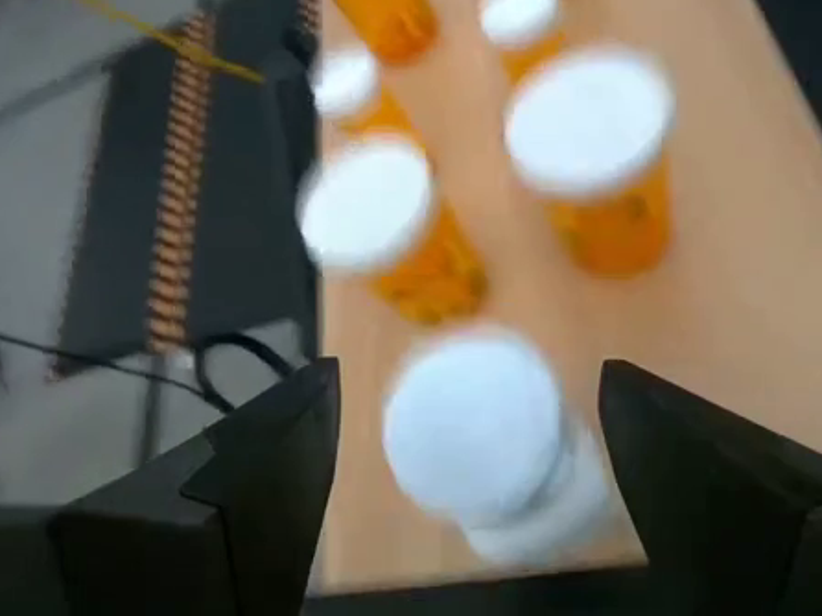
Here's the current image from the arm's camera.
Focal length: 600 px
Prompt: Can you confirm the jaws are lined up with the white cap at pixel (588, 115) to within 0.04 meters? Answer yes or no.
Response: no

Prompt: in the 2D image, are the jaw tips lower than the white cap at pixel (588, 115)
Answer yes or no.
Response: yes

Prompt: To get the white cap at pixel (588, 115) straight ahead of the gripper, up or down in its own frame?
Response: up

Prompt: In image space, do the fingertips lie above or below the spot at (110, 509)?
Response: above

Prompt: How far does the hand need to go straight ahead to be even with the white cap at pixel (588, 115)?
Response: 0.076 meters

